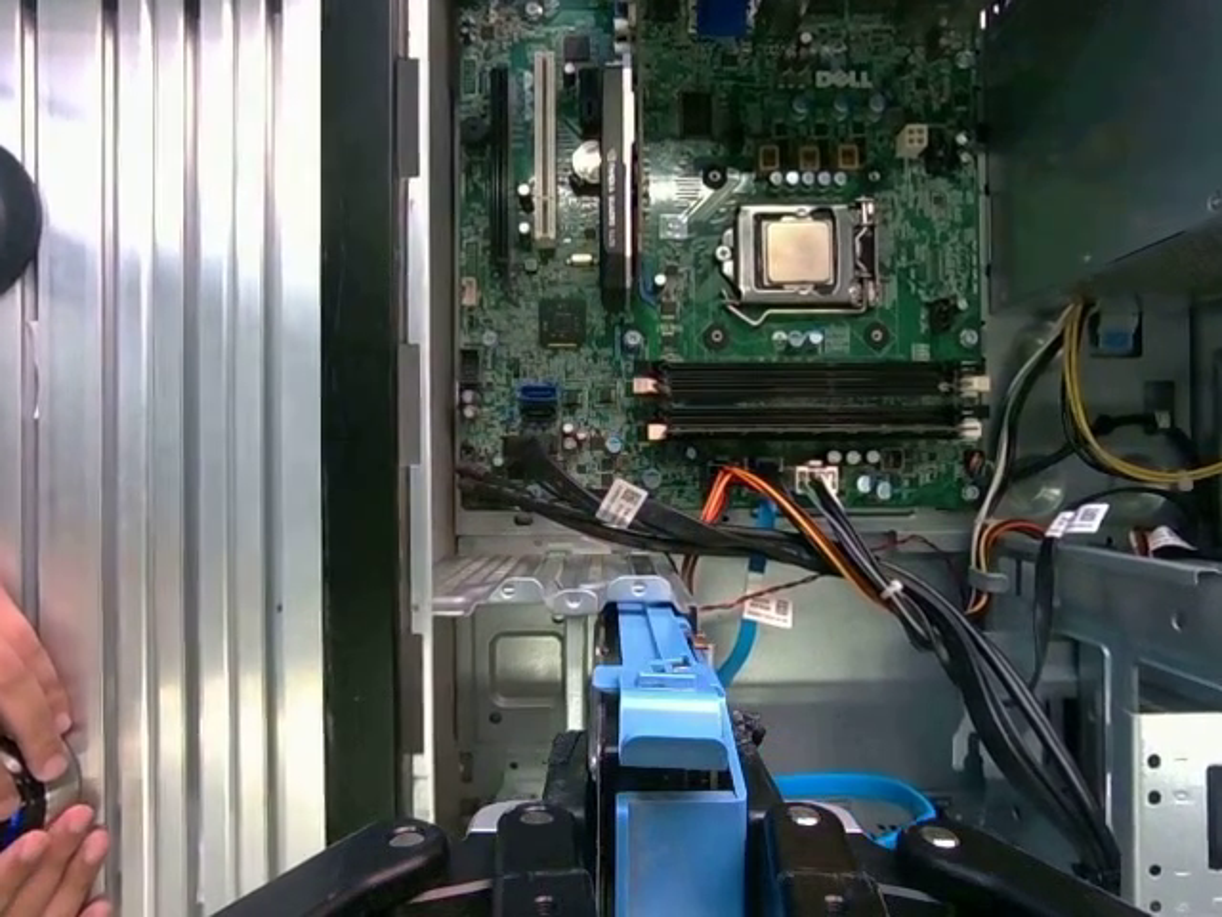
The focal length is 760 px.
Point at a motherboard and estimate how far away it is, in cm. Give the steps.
Location: (718, 195)
Edge pixels: (459, 255), (978, 255)
Apparent size = 978 − 459 = 519 px
Actual size ≈ 24.2 cm
Depth = focal length × actual size ÷ apparent size = 760 × 24.2 ÷ 519 = 35.4 cm
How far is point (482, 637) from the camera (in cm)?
36.4
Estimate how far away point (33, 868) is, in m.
0.340
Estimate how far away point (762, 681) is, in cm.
36.9
